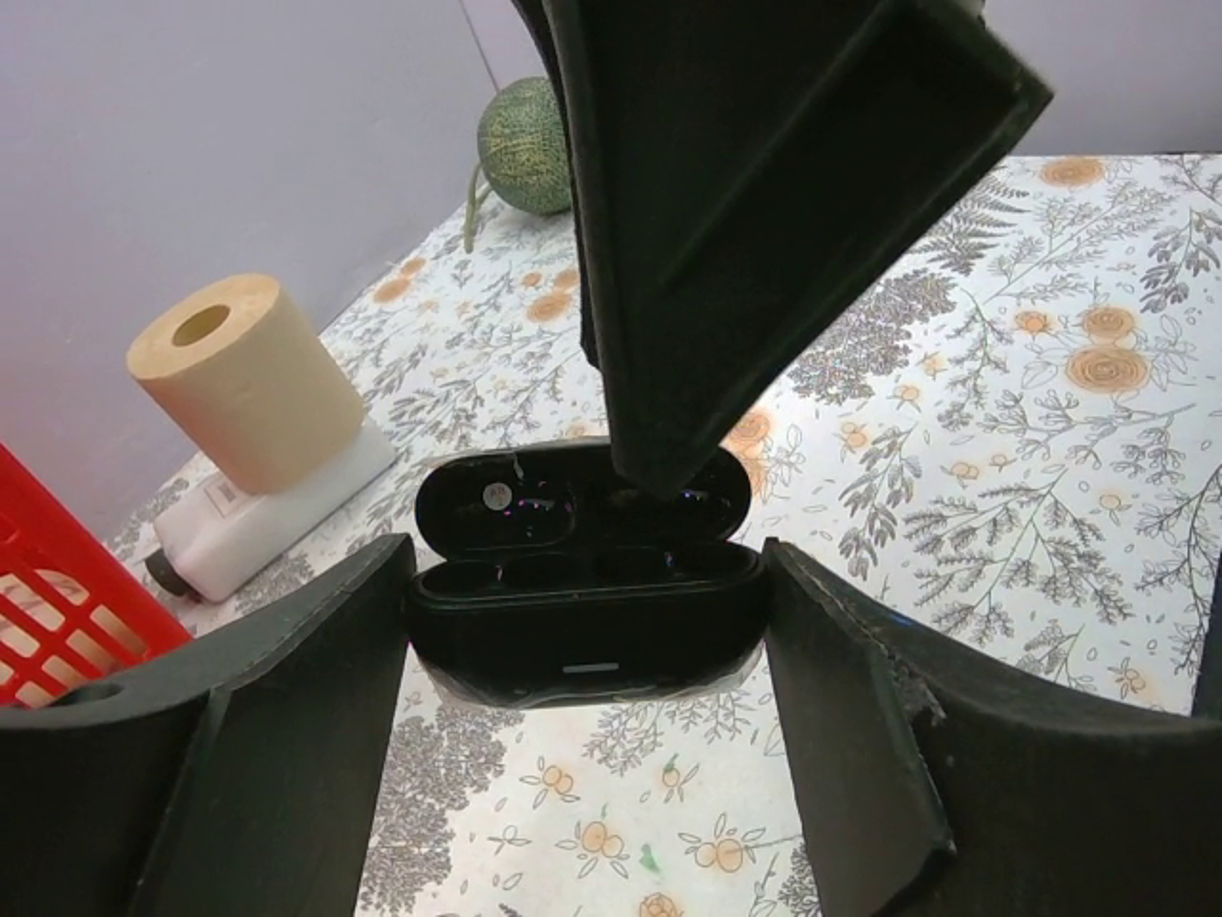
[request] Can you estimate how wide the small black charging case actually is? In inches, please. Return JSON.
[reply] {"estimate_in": 2.5}
